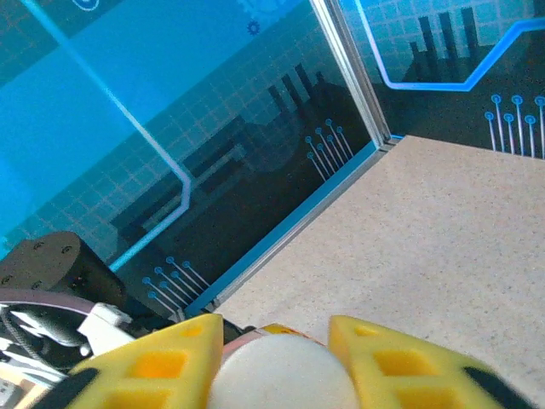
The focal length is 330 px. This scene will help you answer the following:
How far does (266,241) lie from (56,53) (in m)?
0.617

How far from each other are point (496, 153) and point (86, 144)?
83.0 cm

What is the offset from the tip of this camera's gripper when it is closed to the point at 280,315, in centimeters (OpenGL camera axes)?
(1.2, -18.4, -58.3)

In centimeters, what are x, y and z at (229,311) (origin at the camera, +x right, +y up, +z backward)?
(-10.1, -23.7, -76.3)

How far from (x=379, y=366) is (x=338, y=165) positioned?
911 millimetres

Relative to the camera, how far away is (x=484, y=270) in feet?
1.727

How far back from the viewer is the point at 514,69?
0.548 m

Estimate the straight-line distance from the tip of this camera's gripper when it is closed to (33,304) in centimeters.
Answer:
17.2

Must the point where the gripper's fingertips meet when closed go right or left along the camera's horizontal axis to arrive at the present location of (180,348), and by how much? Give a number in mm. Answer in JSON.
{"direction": "left", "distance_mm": 21}

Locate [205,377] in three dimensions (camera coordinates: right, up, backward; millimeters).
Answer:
(-15, -38, -74)

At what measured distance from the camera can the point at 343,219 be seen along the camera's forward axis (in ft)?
2.569

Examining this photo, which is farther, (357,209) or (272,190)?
(272,190)

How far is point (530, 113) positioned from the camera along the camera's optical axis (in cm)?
57.5

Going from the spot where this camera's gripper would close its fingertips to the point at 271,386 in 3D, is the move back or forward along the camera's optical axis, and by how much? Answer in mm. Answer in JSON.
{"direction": "back", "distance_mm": 27}

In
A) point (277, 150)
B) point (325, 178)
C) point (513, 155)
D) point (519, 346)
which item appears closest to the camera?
point (519, 346)

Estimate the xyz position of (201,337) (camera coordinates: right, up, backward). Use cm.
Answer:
(-1.7, -3.0, -7.6)

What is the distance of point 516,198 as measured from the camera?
1.925ft

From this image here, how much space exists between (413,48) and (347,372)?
75.9 centimetres

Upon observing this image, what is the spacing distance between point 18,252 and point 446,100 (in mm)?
768

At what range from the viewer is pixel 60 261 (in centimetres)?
20.6

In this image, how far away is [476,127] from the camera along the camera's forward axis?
68.7 centimetres

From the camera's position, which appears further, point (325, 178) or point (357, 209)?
point (325, 178)

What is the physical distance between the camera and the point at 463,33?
0.575 meters

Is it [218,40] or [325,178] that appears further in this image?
[325,178]

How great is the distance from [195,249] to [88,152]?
0.325 meters

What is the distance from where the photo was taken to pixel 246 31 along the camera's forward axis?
720mm

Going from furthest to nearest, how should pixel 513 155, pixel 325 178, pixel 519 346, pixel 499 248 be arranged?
1. pixel 325 178
2. pixel 513 155
3. pixel 499 248
4. pixel 519 346
